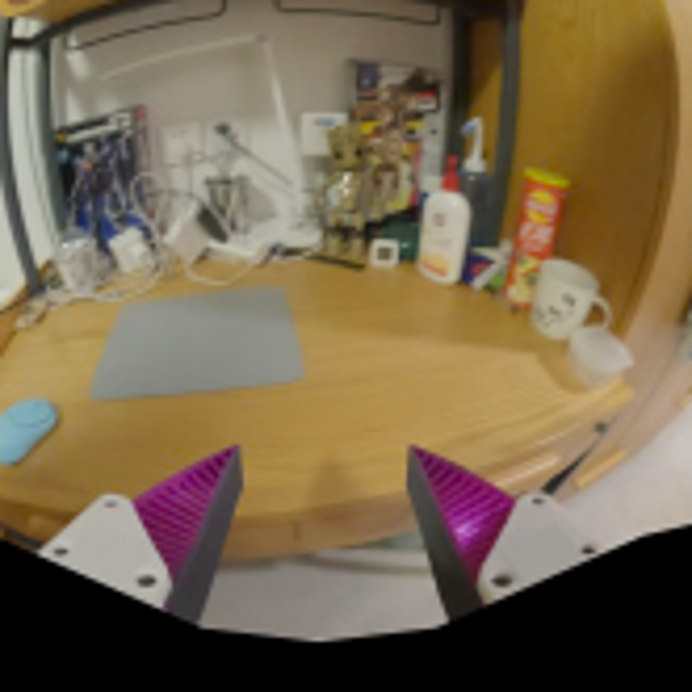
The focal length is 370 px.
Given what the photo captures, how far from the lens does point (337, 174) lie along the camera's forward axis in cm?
62.5

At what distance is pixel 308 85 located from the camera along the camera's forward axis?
58.9 cm

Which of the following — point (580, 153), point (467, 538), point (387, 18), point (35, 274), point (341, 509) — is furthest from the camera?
point (387, 18)

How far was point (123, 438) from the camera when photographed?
1.056 ft

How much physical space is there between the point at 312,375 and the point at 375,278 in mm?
245

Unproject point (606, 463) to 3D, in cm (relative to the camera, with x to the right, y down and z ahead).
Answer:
(71.5, 34.1, 76.8)

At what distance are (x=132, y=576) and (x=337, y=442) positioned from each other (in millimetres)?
287

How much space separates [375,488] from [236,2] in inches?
32.26

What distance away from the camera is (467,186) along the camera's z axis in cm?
59.9

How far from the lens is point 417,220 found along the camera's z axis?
754 millimetres

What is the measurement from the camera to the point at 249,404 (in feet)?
1.231

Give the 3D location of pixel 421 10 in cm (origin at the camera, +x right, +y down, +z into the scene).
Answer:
(17.7, -68.2, 50.1)

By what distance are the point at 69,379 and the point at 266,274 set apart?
1.176ft

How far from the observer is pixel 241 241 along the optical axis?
61.3 cm

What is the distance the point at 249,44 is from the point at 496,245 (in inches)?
24.83

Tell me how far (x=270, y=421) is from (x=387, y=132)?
0.575m

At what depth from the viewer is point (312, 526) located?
0.327 meters

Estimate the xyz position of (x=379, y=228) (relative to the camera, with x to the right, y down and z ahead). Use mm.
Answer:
(67, -224, 678)

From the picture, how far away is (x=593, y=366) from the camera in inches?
15.10

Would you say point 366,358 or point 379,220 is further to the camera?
point 379,220

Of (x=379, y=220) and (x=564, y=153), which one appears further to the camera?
(x=379, y=220)

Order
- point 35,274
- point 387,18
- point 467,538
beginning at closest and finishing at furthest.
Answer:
point 467,538
point 35,274
point 387,18

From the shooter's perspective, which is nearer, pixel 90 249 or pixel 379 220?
pixel 90 249
